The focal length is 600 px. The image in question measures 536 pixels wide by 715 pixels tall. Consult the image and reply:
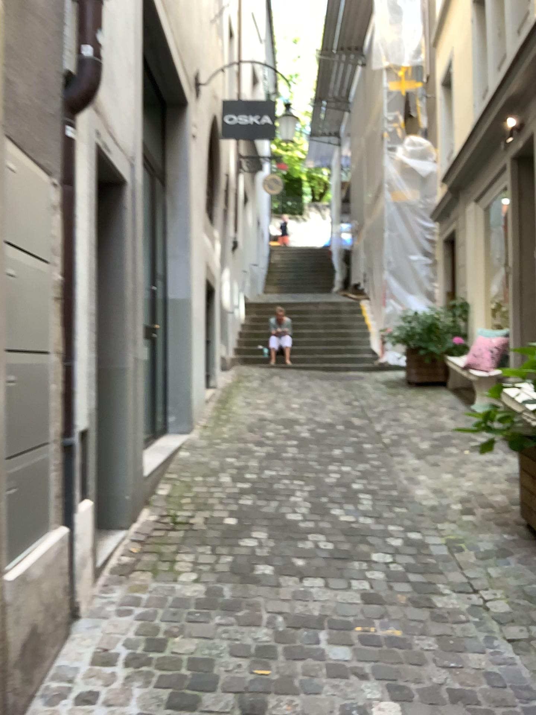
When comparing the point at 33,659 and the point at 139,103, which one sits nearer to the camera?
the point at 33,659

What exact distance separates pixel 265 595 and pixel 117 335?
1.65m

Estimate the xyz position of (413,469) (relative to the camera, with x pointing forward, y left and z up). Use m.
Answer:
(4.55, -1.09, -0.86)

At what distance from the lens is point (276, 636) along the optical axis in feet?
7.54

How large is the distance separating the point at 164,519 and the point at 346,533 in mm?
1037

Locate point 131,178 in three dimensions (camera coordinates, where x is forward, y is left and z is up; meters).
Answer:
(3.46, 0.79, 1.02)

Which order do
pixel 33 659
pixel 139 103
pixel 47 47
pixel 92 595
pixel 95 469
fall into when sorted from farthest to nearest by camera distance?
1. pixel 139 103
2. pixel 95 469
3. pixel 92 595
4. pixel 47 47
5. pixel 33 659

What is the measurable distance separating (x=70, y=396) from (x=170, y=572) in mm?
1020

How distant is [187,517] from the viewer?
11.5 ft

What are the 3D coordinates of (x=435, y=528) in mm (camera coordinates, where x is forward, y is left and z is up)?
(3436, -950, -985)

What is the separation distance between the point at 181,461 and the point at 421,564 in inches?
86.4

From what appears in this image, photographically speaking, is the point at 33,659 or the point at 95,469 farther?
the point at 95,469

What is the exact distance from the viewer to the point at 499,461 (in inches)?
180

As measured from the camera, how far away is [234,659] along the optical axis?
84.4 inches

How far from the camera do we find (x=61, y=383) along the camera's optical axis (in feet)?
7.41

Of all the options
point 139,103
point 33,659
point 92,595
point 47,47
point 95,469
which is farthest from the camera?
point 139,103

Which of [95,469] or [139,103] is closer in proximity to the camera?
[95,469]

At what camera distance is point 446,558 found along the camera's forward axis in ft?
9.96

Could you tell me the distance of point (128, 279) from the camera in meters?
3.53

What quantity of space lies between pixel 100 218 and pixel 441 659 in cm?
272

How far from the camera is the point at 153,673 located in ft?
6.70

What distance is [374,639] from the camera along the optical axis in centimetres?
230

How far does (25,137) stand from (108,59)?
1.61 metres
